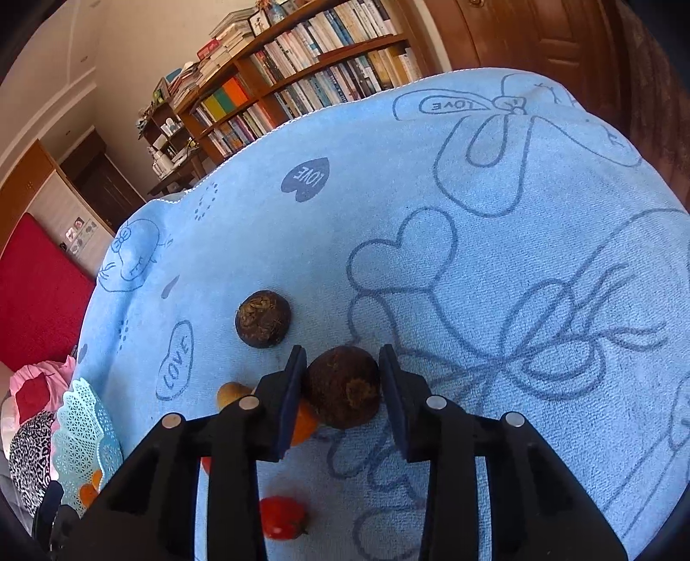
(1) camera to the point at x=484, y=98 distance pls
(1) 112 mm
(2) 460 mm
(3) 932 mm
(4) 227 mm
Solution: (4) 227 mm
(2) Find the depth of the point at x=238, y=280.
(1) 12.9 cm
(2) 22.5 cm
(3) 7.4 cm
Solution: (2) 22.5 cm
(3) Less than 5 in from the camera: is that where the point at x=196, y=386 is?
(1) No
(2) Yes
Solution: (1) No
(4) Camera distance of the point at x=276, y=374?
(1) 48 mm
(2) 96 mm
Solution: (2) 96 mm
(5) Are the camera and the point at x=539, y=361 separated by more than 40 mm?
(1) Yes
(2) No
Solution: (1) Yes
